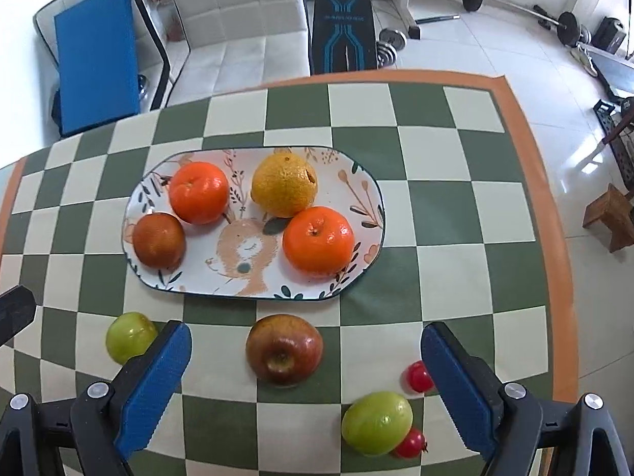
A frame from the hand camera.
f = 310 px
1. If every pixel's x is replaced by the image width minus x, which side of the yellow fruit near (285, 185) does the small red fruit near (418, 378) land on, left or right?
left
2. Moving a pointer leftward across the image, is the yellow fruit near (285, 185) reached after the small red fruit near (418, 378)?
yes
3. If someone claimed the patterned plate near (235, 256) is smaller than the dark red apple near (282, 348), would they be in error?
yes
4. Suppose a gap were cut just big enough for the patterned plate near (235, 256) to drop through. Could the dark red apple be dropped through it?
yes
